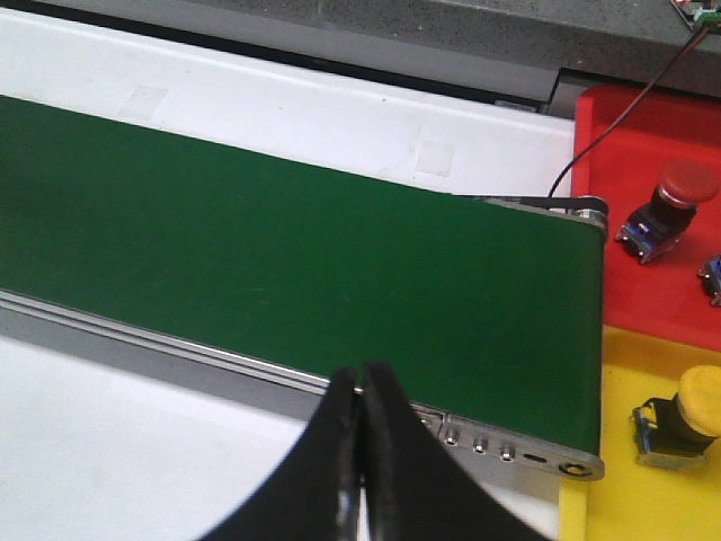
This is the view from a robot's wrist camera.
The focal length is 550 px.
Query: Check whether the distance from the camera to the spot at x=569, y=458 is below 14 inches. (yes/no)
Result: Yes.
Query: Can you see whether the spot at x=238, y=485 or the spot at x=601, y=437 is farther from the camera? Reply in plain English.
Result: The spot at x=238, y=485 is further.
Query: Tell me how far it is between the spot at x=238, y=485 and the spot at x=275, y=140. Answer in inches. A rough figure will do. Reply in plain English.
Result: Looks like 12 inches.
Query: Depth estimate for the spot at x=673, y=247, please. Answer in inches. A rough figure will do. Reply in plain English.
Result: Close to 17 inches.
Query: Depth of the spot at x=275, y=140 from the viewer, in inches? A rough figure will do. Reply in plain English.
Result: The depth is 20 inches.
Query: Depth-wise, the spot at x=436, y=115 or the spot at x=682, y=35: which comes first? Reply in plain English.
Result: That would be the spot at x=682, y=35.
